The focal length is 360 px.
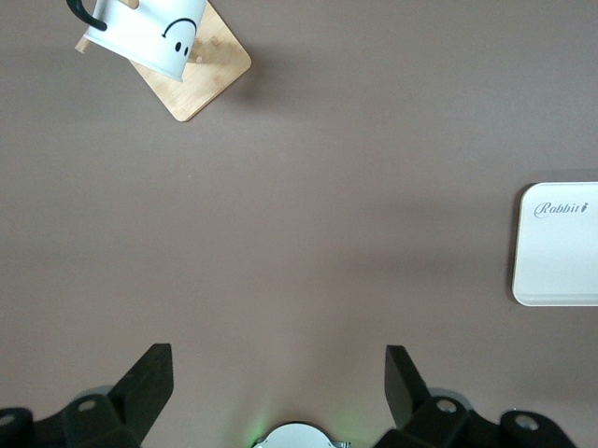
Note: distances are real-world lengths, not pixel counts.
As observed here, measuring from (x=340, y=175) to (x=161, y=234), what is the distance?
1.119 feet

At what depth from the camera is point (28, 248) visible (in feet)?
2.218

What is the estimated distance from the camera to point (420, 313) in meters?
0.666

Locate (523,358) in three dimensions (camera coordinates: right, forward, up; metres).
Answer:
(0.417, 0.674, -0.246)

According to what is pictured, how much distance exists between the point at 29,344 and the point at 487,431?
34.37 inches

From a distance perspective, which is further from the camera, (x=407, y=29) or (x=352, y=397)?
(x=352, y=397)

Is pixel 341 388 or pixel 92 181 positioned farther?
pixel 341 388

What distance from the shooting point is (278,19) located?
0.581 meters

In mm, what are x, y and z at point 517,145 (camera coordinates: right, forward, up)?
(360, 602, 139)

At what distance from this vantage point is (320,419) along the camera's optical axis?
719 mm

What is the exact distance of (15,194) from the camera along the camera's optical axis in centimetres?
65.7

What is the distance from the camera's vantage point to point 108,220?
0.659 metres

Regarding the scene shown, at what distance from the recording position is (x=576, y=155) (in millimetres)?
600

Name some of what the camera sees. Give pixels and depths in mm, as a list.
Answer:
- tray (561, 272): 636 mm

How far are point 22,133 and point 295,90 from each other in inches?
19.24

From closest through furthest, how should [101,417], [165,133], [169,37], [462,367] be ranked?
1. [101,417]
2. [169,37]
3. [165,133]
4. [462,367]

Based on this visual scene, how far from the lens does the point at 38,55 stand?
610 mm

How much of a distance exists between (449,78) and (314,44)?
228 mm
